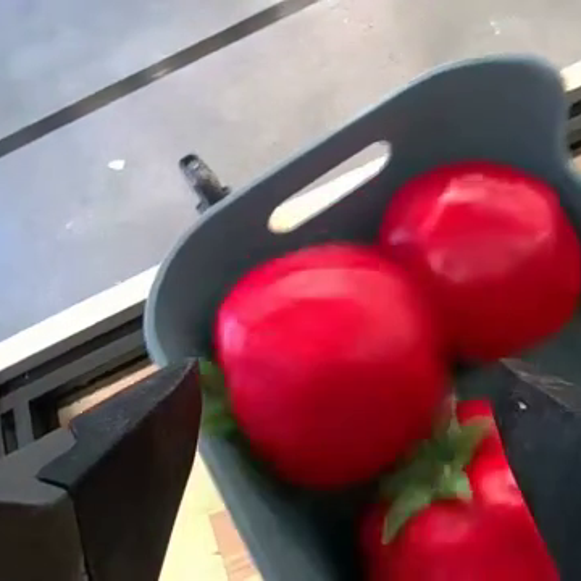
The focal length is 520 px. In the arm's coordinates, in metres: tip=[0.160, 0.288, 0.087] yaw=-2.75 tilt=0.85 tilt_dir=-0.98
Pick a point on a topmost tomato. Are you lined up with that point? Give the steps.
Topmost tomato: pixel (326, 363)
Going straight down, the gripper lands at: (371, 421)
Gap right in the image ≈ -0.010 m
Gap up in the image ≈ 0.014 m
Image right, in the arm's axes = (cos(yaw), sin(yaw)) = (cos(-2.75), sin(-2.75)) = (-0.924, -0.382)
Image up, in the arm's axes = (-sin(yaw), cos(yaw)) = (0.382, -0.924)
Move = gap right * image right + gap up * image up = -0.010 * (-0.924, -0.382) + 0.014 * (0.382, -0.924) = (0.015, -0.009) m
Target = tip + move = (0.160, 0.288) + (0.015, -0.009) = (0.175, 0.279) m
Length of the move = sqrt(0.015^2 + (-0.009)^2) = 0.017 m
Lined up (within 0.02 m)? 0.017 < 0.02, so yes
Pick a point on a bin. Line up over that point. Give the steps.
Bin: pixel (318, 146)
Going straight down, the gripper lands at: (371, 421)
Gap right in the image ≈ -0.008 m
Gap up in the image ≈ 0.079 m
Image right, in the arm's axes = (cos(yaw), sin(yaw)) = (cos(-2.75), sin(-2.75)) = (-0.924, -0.382)
Image up, in the arm's axes = (-sin(yaw), cos(yaw)) = (0.382, -0.924)
Move = gap right * image right + gap up * image up = -0.008 * (-0.924, -0.382) + 0.079 * (0.382, -0.924) = (0.038, -0.070) m
Target = tip + move = (0.160, 0.288) + (0.038, -0.070) = (0.198, 0.218) m
Length of the move = sqrt(0.038^2 + (-0.070)^2) = 0.080 m
Lined up before the move (within 0.02 m)? 0.080 >= 0.02, so no
